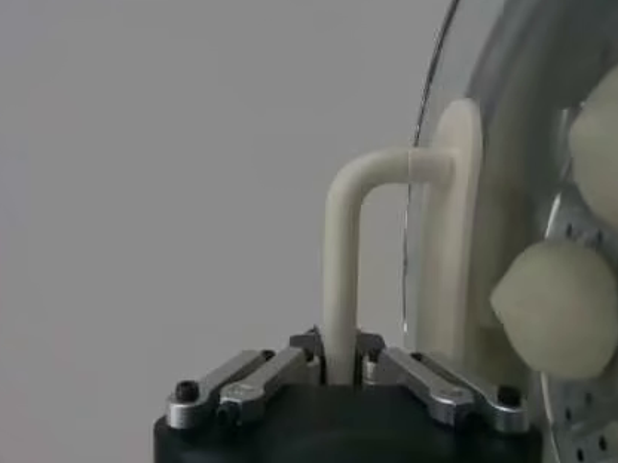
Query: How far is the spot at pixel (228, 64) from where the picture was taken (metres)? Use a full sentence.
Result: Relative to the camera, the spot at pixel (228, 64) sits at a depth of 0.501 m.
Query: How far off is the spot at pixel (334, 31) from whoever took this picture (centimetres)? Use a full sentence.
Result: Seen from the camera, the spot at pixel (334, 31) lies at a depth of 49.0 cm.
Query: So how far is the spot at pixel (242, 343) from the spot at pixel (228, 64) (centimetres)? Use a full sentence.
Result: Between the spot at pixel (242, 343) and the spot at pixel (228, 64), the distance is 30.1 cm.
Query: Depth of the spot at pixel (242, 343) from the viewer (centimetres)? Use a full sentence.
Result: The estimated depth of the spot at pixel (242, 343) from the camera is 55.1 cm.
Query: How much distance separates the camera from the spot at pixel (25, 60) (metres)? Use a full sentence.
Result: The spot at pixel (25, 60) has a depth from the camera of 0.522 m.
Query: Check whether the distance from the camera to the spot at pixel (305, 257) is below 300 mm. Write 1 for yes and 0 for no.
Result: 0
